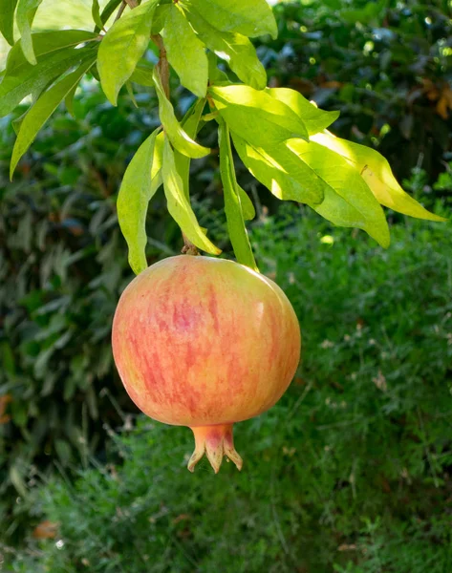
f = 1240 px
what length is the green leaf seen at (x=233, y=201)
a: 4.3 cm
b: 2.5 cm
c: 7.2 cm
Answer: c
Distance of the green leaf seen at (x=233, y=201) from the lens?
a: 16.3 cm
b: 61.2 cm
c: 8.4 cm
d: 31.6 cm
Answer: b
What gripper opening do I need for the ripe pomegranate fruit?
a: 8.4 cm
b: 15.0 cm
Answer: a
